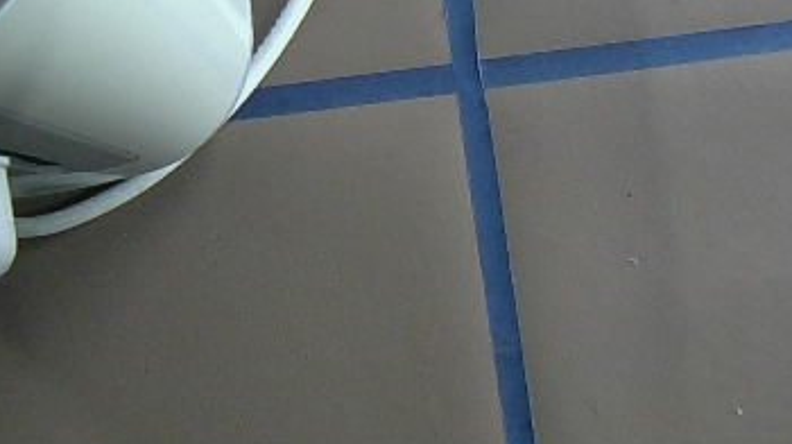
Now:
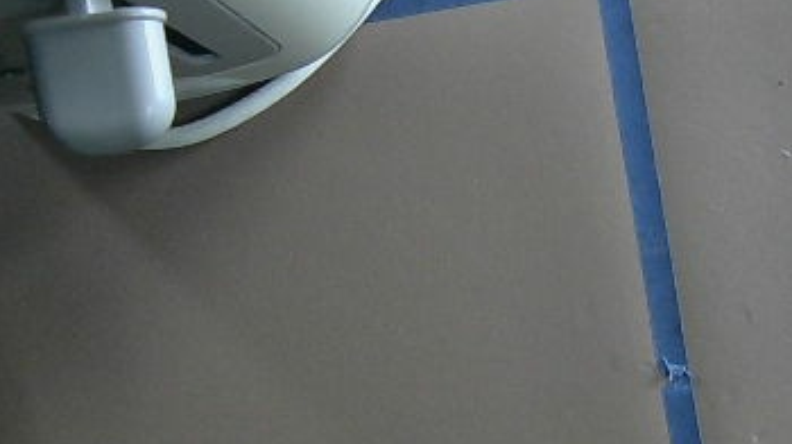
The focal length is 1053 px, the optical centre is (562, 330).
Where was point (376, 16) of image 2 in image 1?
[241, 115]
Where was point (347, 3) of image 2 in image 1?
[205, 116]
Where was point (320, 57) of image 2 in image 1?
[179, 159]
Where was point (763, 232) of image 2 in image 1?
[611, 333]
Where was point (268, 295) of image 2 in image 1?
[124, 384]
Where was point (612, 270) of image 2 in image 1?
[466, 367]
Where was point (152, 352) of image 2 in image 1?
[3, 438]
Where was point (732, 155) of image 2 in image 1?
[583, 260]
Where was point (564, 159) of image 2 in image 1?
[422, 259]
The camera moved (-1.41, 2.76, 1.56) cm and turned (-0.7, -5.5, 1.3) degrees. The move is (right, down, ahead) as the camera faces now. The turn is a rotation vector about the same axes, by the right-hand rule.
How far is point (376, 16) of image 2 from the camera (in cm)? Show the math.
In image 1: (241, 115)
Lens distortion: small
With the camera's turn undone = (241, 115) rotated by (0.7, 5.5, -1.3) degrees = (343, 113)
Parallax in y = 113 - 16 = 97 px
Pixels from centre = 113 - 330 = -217 px
Depth = (focal length * move down - pixels from centre * move ahead) / parallax = (1053 * 2.76 - (-217) * 1.56) / 97 = (2906.28 - (-338.52)) / 97 = 3244.8 / 97 = 33.5 cm
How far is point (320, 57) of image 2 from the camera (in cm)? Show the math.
In image 1: (179, 159)
Lens distortion: small
With the camera's turn undone = (179, 159) rotated by (0.7, 5.5, -1.3) degrees = (286, 158)
Parallax in y = 158 - 57 = 101 px
Pixels from centre = 158 - 330 = -172 px
Depth = (focal length * move down - pixels from centre * move ahead) / parallax = (1053 * 2.76 - (-172) * 1.56) / 101 = (2906.28 - (-268.32)) / 101 = 3174.6 / 101 = 31.4 cm
